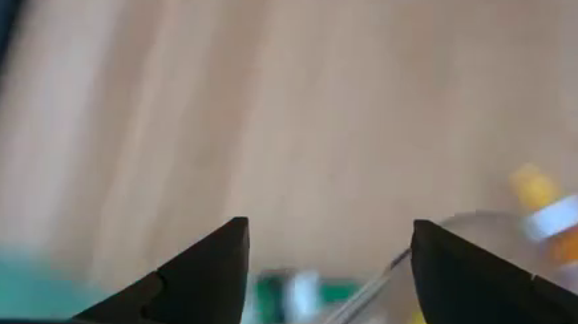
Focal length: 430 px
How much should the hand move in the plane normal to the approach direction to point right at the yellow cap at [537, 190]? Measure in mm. Right 137mm; down 47mm.
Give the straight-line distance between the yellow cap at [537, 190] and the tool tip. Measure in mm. 199mm.
